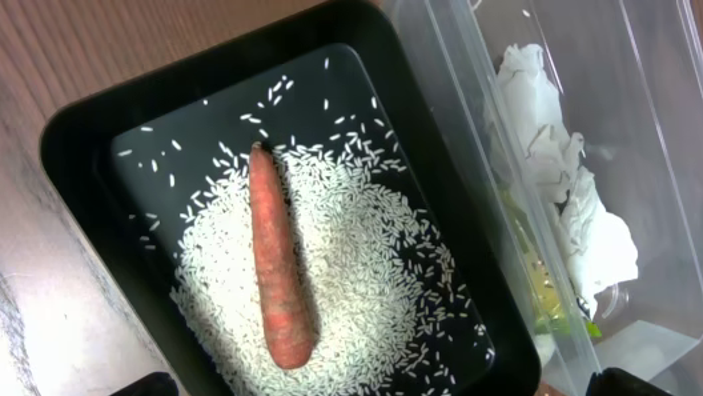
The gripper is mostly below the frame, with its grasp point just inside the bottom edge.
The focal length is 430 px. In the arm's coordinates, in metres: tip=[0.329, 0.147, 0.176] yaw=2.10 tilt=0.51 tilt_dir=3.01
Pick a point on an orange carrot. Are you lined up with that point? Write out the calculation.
Orange carrot: pixel (288, 331)
Where the gripper would land: (287, 283)
Error right in the image ≈ 0.001 m
Error up in the image ≈ -0.028 m
Image right, in the arm's axes = (cos(yaw), sin(yaw)) = (cos(2.10), sin(2.10)) = (-0.505, 0.863)
Image up, in the arm's axes = (-sin(yaw), cos(yaw)) = (-0.863, -0.505)
Move = error right × image right + error up × image up = 0.001 × (-0.505, 0.863) + (-0.028) × (-0.863, -0.505) = (0.024, 0.015) m
Goal = tip + move = (0.329, 0.147) + (0.024, 0.015) = (0.353, 0.162) m
Length of the move = √(0.024² + 0.015²) = 0.028 m
Lined up (within 0.02 m)? 0.028 ≥ 0.02, so no
